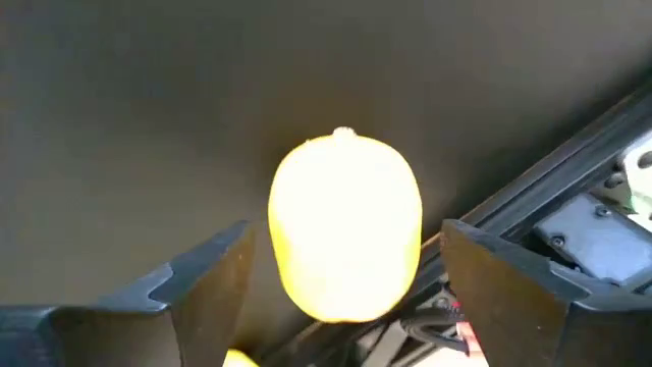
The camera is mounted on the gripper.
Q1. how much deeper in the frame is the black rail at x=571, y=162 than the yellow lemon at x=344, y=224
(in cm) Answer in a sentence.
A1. The depth of the black rail at x=571, y=162 exceeds that of the yellow lemon at x=344, y=224 by 6.1 centimeters.

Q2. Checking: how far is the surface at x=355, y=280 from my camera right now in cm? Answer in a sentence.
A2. The image puts the surface at x=355, y=280 at a depth of 10.1 centimeters.

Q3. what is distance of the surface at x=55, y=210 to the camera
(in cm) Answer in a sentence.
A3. The surface at x=55, y=210 lies at roughly 13.0 centimeters from the camera.

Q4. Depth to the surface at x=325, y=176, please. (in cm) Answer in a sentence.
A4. Measured from the camera, the surface at x=325, y=176 is 10.0 centimeters away.

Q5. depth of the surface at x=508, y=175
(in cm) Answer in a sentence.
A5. Looking through the camera, the surface at x=508, y=175 is about 17.2 centimeters away.

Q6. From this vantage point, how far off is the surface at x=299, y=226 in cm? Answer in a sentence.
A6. The distance from the camera to the surface at x=299, y=226 is 10.0 centimeters.

